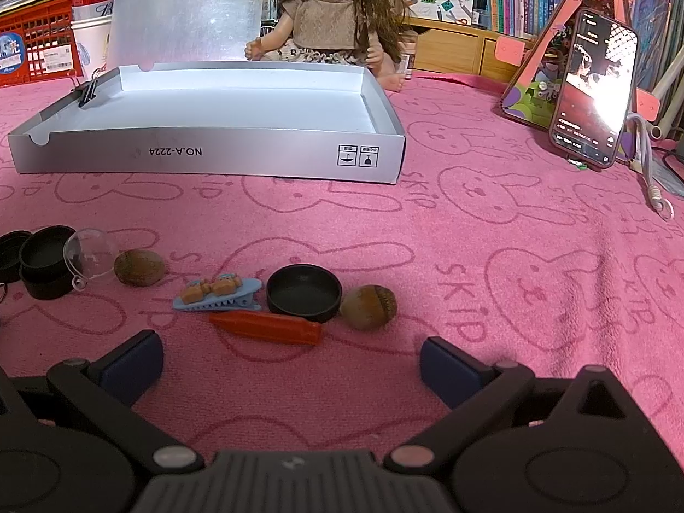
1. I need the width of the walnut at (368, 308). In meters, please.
0.024 m
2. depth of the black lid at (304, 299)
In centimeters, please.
17.8 cm
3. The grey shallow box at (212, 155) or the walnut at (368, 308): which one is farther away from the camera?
the grey shallow box
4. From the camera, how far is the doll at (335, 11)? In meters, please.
0.469 m
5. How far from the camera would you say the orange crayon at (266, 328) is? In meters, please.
0.160 m
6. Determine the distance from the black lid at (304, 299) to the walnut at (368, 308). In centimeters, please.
3.1 cm
